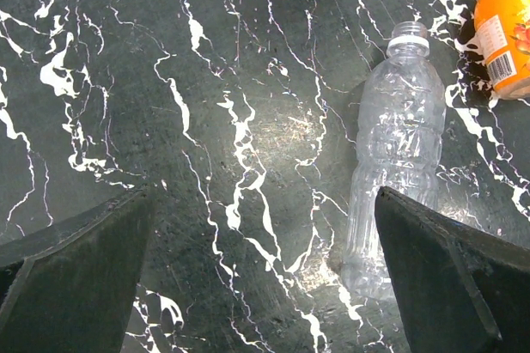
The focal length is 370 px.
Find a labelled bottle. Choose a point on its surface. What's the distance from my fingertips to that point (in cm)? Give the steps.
Where the fingertips would meet: pixel (263, 194), depth: about 14.9 cm
Labelled bottle: pixel (401, 117), depth: about 26.2 cm
Forward = object depth - fingertip depth = 26.2 - 14.9 = 11.3 cm
Right of the fingertips: about 9.6 cm
Down from the fingertips: about -4.1 cm
Distance = sqrt(forward^2 + right^2 + down^2) = sqrt(11.3^2 + 9.6^2 + (-4.1)^2) = 15.4 cm
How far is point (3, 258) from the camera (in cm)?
7.8
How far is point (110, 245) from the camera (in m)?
0.110
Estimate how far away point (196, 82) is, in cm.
32.1
